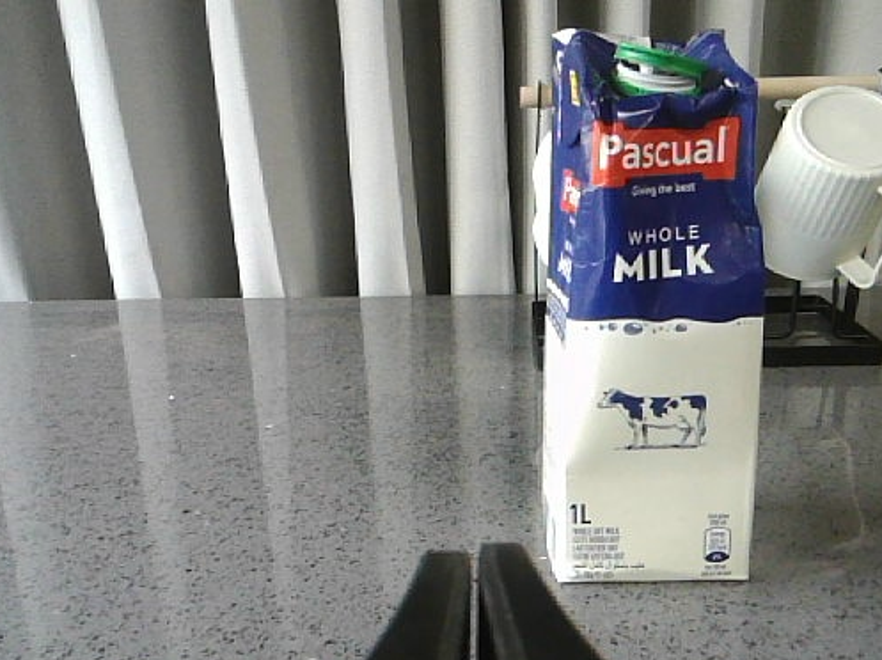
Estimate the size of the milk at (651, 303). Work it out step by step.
Physical size ≈ 19.0 cm
Edges: (647, 48), (657, 579)
Size in the image = √((657 - 647)² + (579 - 48)²) = 531 px
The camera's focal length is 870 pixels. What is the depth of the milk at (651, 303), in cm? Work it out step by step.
Depth = focal length · physical size / size in the image = 870 · 19.0 / 531 = 31.1 cm
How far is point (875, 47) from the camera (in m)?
0.69
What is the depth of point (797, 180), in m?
0.51
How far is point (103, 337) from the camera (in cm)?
67.2
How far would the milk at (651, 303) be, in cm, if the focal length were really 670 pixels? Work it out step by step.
Depth = focal length · physical size / size in the image = 670 · 19.0 / 531 = 24.0 cm
